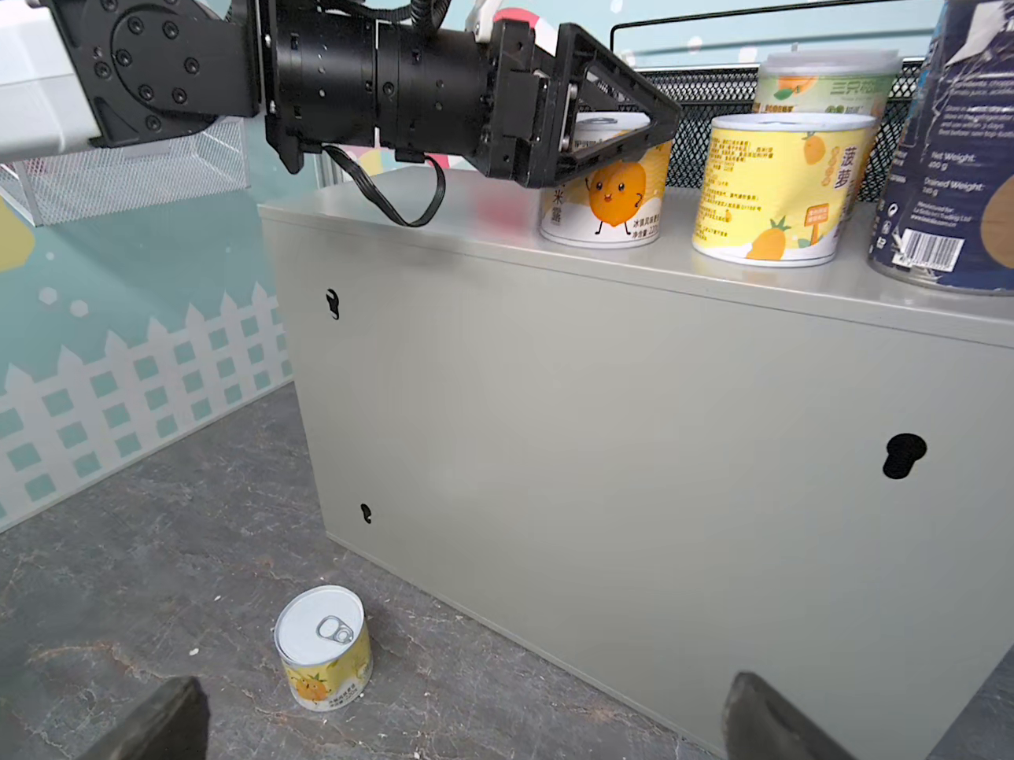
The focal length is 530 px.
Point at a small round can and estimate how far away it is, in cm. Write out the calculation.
Position in the image: (322, 643)
Endpoints: (282, 663), (366, 634)
Apparent size = √((366 − 282)² + (663 − 634)²) = 89 px
True size ≈ 6.9 cm
Distance from the camera = focal length × true size / apparent size = 530 × 6.9 / 89 = 41.1 cm
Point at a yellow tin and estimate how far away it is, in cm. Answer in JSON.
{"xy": [784, 161], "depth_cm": 25.6}
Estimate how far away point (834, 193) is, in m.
0.261
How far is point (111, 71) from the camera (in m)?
0.237
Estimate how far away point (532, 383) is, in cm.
35.9
